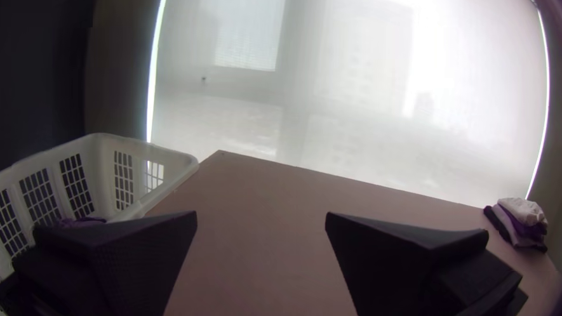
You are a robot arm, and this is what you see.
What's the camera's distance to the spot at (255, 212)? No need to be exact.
329mm
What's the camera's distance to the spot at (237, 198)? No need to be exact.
355mm
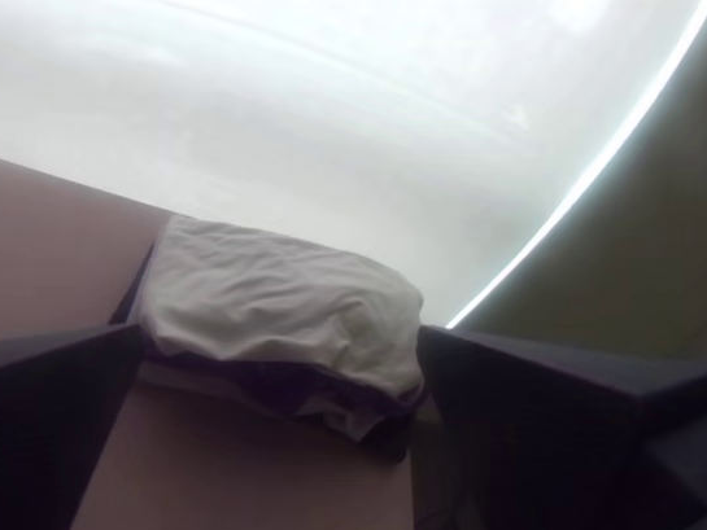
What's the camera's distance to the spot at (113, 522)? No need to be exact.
298mm
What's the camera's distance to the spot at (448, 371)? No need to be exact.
98mm
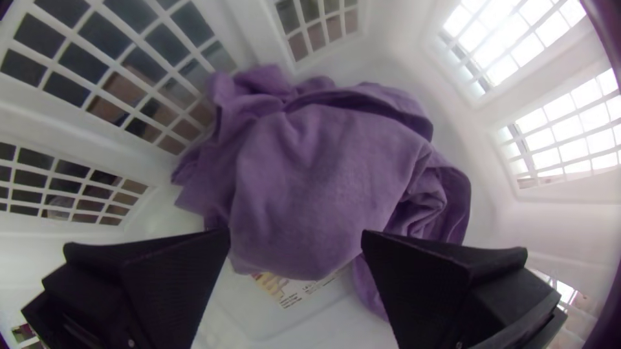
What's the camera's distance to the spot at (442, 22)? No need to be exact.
138mm
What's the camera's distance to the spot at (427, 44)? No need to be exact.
171mm
